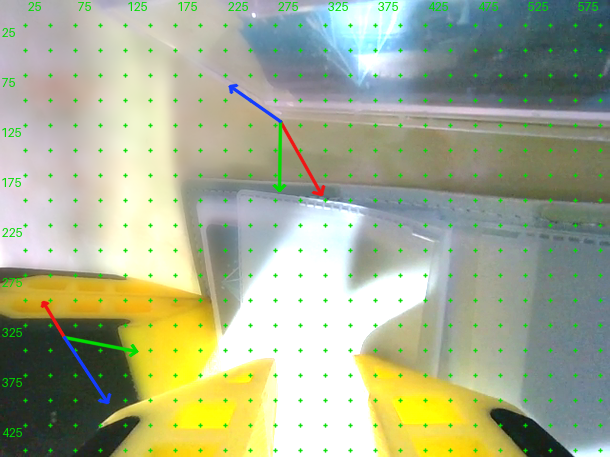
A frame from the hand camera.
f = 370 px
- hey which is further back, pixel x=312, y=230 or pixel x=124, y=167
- Pixel x=124, y=167.
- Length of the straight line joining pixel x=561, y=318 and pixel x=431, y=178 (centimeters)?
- About 3.7 cm.
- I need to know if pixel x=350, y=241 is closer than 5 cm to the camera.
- No.
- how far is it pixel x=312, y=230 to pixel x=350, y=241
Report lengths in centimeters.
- About 1.1 cm.
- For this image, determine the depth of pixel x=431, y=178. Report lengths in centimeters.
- About 7.9 cm.
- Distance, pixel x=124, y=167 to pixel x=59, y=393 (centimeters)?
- About 8.7 cm.
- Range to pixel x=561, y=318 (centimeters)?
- About 7.0 cm.
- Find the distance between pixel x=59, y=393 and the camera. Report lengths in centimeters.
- About 8.8 cm.
